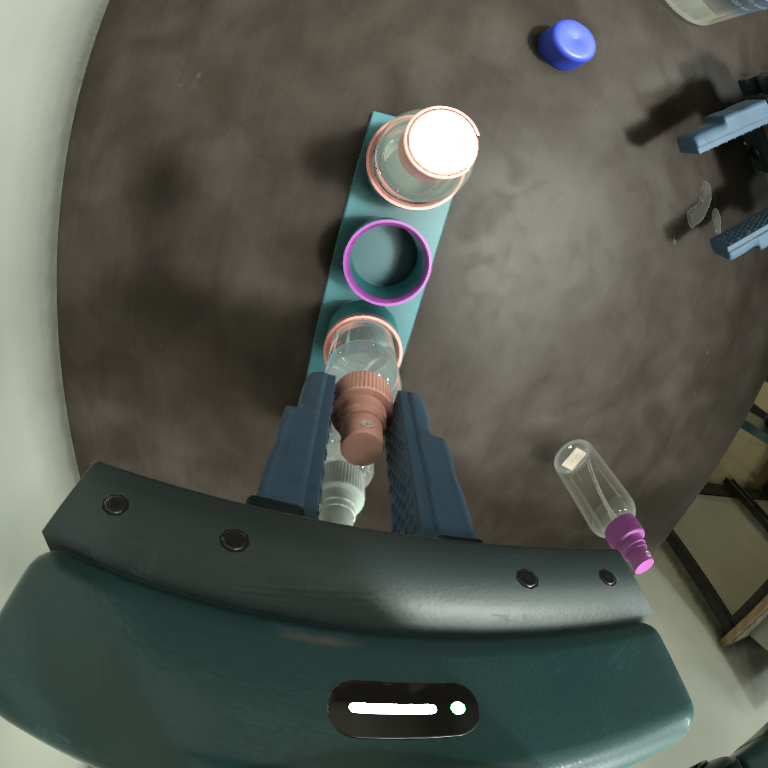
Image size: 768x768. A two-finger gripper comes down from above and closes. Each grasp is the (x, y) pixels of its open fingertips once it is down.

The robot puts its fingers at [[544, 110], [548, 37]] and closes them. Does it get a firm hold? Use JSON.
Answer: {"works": false, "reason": "finger_hits_object"}

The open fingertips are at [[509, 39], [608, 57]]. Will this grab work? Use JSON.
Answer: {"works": true}

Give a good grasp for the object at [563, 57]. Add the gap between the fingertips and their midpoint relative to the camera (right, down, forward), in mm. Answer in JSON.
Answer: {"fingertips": [[533, 16], [588, 81]], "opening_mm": 50, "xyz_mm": [102, -191, 151]}

